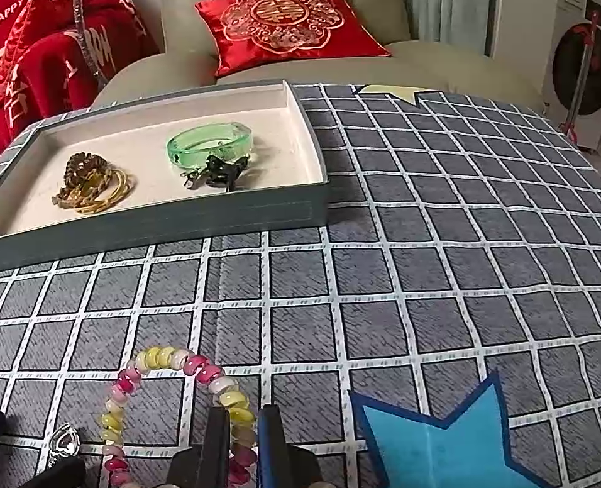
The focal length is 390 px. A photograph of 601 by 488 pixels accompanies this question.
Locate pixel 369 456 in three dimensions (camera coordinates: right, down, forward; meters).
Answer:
(0.034, 0.093, 0.154)

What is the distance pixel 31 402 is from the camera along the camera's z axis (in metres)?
0.164

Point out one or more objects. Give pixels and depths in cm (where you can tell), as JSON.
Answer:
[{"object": "bead bracelet", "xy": [149, 395]}, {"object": "green bangle", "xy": [209, 143]}, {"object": "blue star", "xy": [451, 470], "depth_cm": 14.8}, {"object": "grey checked cloth", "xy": [438, 283], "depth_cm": 23.0}]

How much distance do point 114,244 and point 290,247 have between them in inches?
4.79

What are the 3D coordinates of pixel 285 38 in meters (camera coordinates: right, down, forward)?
(-0.017, -0.494, 0.833)

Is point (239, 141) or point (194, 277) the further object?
point (239, 141)

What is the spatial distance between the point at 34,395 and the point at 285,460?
173mm

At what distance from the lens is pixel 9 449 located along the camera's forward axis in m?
0.142

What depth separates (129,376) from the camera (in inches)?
5.25

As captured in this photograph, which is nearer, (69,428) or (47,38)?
(69,428)

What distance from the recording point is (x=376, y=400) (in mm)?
175

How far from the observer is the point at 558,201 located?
310mm

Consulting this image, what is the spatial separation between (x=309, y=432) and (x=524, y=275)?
0.602 ft

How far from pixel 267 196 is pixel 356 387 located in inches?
4.96

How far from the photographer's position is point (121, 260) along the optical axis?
9.66 inches

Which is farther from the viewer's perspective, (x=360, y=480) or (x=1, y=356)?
(x=1, y=356)

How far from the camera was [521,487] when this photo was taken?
13.8 centimetres

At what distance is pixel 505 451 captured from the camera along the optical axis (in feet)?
0.501
